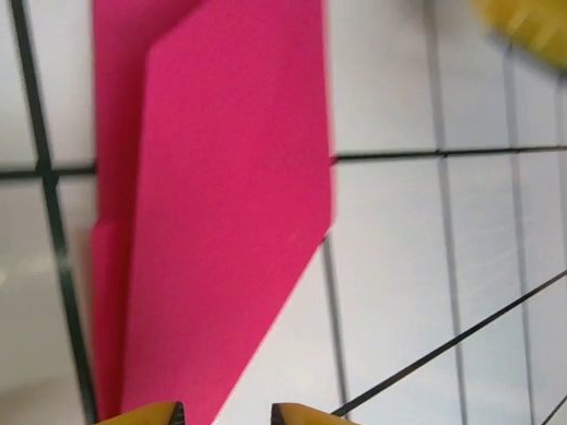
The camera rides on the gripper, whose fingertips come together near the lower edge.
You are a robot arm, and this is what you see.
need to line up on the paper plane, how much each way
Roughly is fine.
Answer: Left 0.00 m / up 0.03 m
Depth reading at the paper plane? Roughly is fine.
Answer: 0.14 m
